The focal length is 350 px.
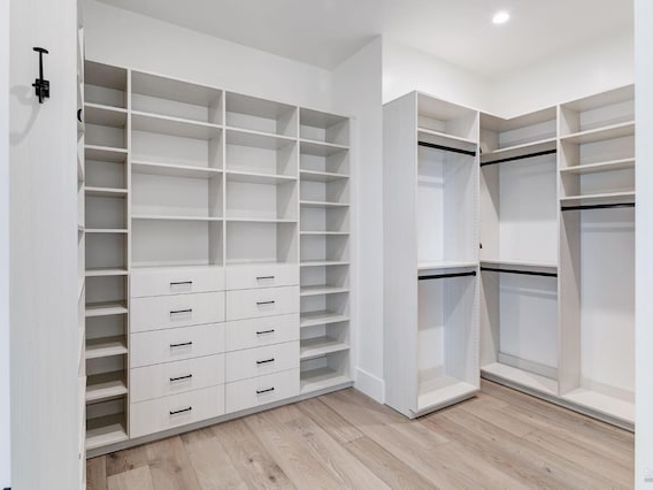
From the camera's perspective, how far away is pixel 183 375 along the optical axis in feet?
7.14

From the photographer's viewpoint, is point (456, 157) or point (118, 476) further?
point (456, 157)

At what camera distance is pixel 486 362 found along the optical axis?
330 centimetres

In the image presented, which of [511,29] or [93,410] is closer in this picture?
[93,410]

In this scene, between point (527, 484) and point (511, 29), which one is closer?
point (527, 484)

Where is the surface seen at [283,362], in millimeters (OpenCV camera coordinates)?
(-322, 875, 2592)

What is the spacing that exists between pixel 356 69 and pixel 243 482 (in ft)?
9.92

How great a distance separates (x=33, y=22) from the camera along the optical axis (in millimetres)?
830

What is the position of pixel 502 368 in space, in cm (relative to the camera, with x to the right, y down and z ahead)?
(160, 112, 321)

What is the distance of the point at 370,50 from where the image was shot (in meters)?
2.81

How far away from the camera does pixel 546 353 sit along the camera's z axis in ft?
9.99

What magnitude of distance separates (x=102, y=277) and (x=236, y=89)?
5.62ft

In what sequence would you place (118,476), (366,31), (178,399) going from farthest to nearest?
(366,31) → (178,399) → (118,476)

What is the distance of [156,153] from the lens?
8.02ft

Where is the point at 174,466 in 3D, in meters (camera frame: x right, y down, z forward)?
(-0.84, 1.22, 1.90)

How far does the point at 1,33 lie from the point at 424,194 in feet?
9.52

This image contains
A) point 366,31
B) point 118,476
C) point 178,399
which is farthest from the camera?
point 366,31

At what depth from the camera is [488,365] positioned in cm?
329

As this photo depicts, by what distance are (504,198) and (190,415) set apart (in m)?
3.18

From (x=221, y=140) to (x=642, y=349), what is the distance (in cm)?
239

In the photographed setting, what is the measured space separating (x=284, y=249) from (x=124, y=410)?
60.1 inches

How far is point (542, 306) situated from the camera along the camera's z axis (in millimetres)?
3095

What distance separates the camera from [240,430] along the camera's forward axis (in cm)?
227
